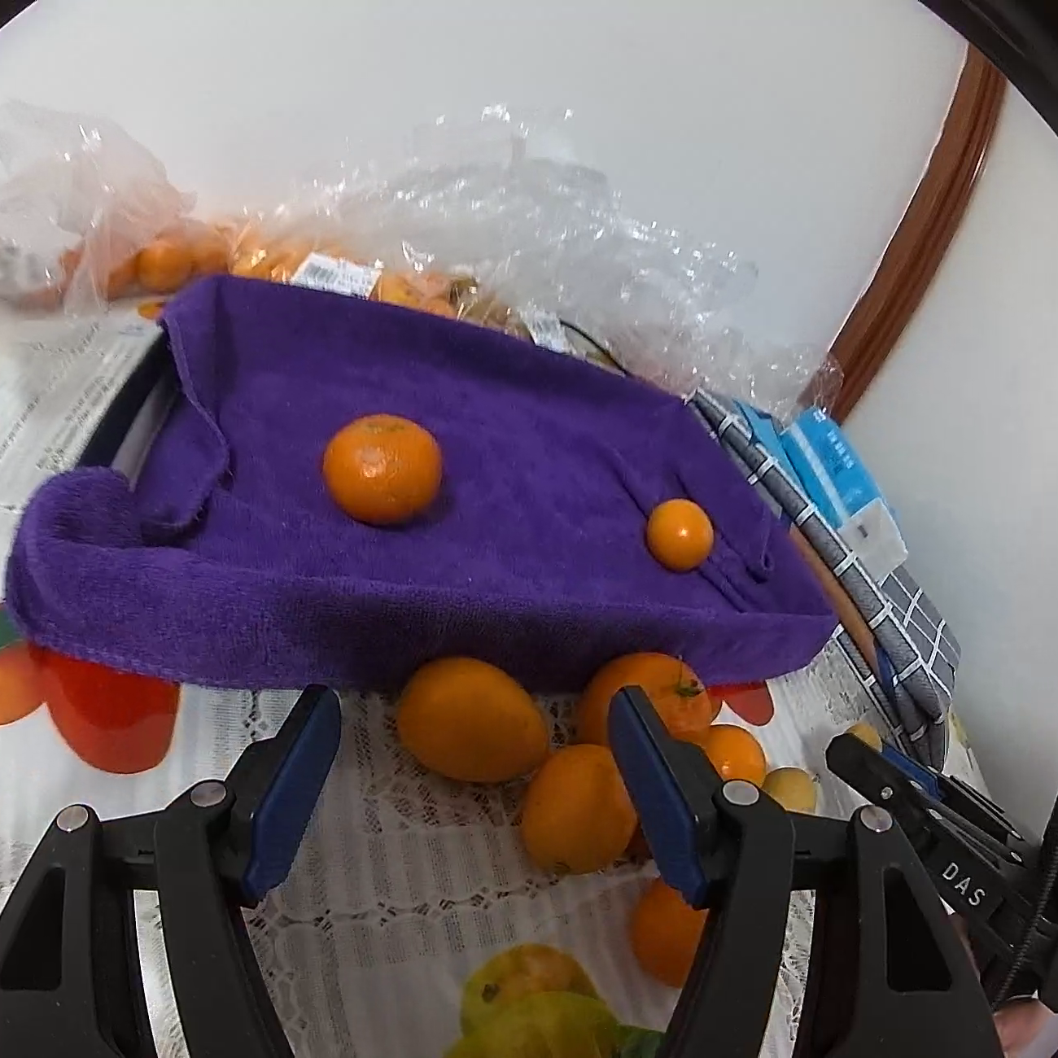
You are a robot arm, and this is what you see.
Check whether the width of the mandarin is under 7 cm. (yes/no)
yes
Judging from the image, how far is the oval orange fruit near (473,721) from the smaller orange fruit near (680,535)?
15.0 cm
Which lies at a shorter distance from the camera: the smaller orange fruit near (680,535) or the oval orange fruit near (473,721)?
the oval orange fruit
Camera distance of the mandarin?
16.1 cm
